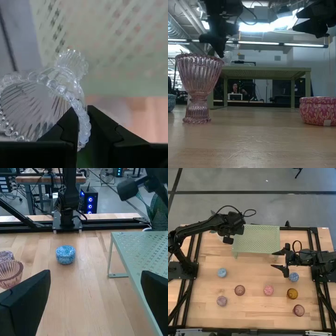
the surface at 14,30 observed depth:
122.8cm
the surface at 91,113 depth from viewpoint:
9.0cm
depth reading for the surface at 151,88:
14.6cm
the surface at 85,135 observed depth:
8.4cm
